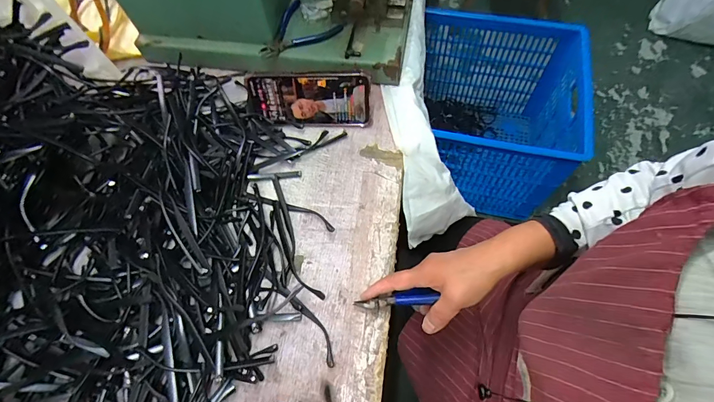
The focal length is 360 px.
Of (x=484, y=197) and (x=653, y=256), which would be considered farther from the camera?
(x=484, y=197)

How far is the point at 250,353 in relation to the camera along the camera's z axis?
15.07 inches

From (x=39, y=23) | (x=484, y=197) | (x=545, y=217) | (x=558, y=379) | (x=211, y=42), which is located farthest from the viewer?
(x=484, y=197)

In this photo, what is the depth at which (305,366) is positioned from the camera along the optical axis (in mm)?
376

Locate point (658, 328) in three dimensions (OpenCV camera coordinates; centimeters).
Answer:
(17.3, 7.3, 20.5)

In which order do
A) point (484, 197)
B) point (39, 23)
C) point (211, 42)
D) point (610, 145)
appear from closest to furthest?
point (39, 23) < point (211, 42) < point (484, 197) < point (610, 145)

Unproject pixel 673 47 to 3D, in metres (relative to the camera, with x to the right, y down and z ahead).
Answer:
(1.363, -0.662, 1.538)

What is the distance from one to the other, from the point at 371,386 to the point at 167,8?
57.4cm

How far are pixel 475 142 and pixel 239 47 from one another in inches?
23.70

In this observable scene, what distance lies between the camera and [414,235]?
19.61 inches

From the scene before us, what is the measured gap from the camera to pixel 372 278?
415 millimetres

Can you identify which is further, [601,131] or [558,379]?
[601,131]

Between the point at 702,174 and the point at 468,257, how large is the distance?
192 mm

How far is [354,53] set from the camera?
0.516 metres

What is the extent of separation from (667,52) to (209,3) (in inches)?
74.28

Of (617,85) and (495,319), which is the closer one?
(495,319)

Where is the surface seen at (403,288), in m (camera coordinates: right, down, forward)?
(0.049, 0.093, 0.380)

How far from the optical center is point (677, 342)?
0.642 feet

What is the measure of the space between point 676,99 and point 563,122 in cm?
65.0

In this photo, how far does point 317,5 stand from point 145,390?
0.564m

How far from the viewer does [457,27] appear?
45.23 inches

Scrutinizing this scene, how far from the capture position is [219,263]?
400 mm

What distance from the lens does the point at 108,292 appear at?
404 mm
